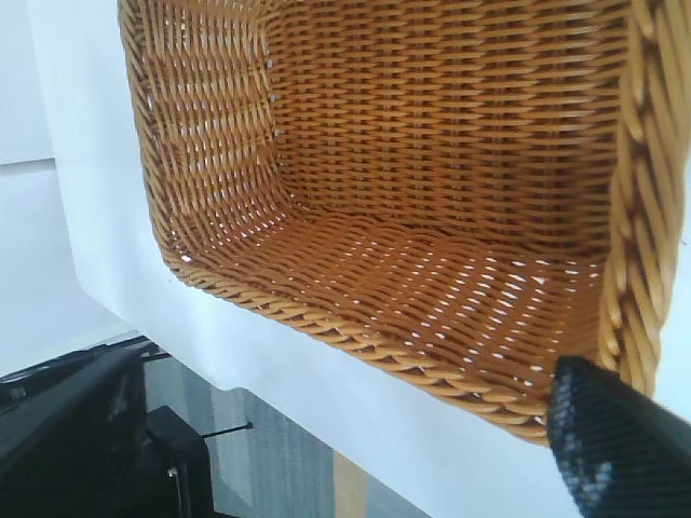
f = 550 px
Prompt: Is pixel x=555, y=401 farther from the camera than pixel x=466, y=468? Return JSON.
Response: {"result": false}

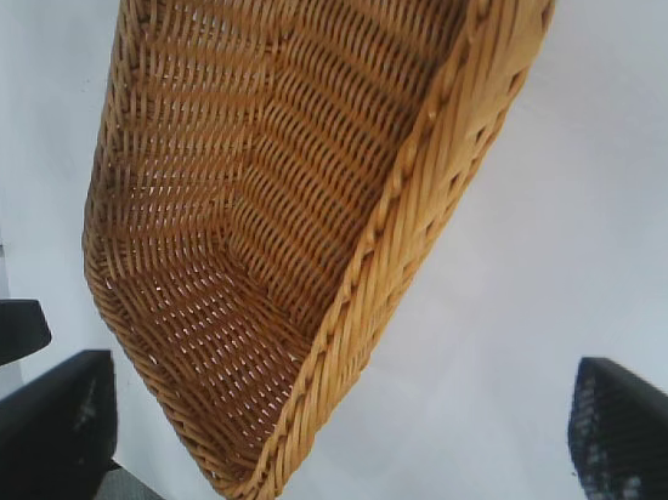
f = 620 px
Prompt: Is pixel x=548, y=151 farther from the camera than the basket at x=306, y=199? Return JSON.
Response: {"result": false}

